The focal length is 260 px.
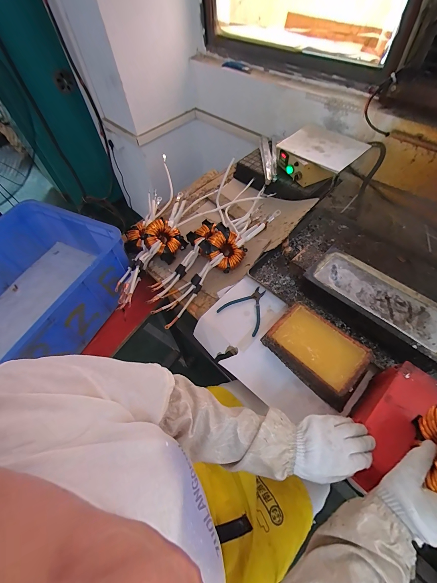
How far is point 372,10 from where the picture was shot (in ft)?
2.55

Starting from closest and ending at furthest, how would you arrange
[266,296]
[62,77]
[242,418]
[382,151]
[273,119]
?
[242,418] → [266,296] → [382,151] → [273,119] → [62,77]

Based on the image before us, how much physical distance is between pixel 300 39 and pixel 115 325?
4.078 feet

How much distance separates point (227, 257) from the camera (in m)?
0.80

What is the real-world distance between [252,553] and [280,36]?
158.0 centimetres

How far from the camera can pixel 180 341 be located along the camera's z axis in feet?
4.42

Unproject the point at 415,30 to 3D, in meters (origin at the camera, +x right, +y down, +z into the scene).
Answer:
(0.517, -0.684, 0.678)

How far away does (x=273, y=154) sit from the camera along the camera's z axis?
1.04 meters

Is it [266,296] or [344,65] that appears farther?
[344,65]

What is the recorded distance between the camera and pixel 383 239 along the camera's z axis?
32.22 inches

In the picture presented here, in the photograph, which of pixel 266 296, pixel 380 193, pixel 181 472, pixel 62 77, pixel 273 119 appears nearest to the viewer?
pixel 181 472

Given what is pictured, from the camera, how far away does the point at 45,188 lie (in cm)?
234.1

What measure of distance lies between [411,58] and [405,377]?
84.8cm

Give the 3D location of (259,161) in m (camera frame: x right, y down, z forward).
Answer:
(0.169, -0.534, 1.061)

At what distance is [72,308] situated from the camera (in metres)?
0.69

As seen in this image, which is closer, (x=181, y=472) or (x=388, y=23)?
(x=181, y=472)

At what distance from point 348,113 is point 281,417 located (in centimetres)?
100.2

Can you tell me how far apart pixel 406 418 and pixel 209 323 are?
18.10 inches

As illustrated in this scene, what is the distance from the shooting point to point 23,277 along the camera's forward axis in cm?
90.6

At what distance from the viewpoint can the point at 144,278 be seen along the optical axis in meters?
0.84

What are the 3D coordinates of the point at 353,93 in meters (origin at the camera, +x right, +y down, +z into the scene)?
(0.474, -0.694, 0.906)

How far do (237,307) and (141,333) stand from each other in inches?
26.87
